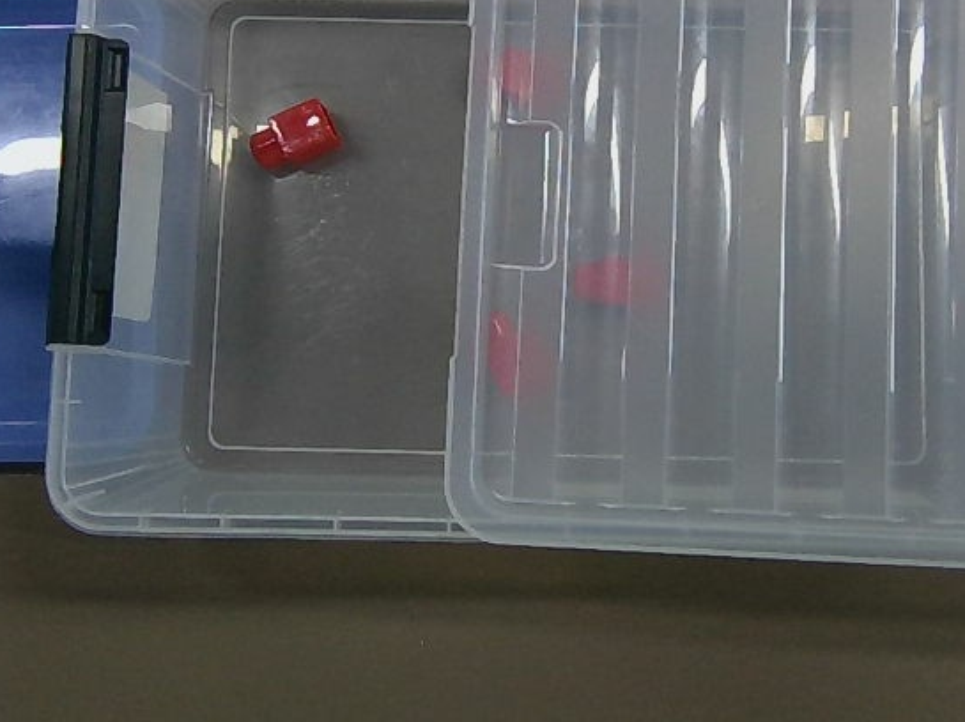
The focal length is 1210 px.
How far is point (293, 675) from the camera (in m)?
0.821
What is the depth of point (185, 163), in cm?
85.9
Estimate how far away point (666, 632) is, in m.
0.833
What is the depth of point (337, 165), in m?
0.864
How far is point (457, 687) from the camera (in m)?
0.820
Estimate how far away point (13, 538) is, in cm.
83.0
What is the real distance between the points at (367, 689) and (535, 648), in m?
0.117
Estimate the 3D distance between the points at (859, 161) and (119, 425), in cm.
51.5
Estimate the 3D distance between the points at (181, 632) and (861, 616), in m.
0.466
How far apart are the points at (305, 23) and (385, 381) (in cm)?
26.4
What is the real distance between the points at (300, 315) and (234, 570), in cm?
18.1
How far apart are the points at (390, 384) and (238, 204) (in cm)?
16.8
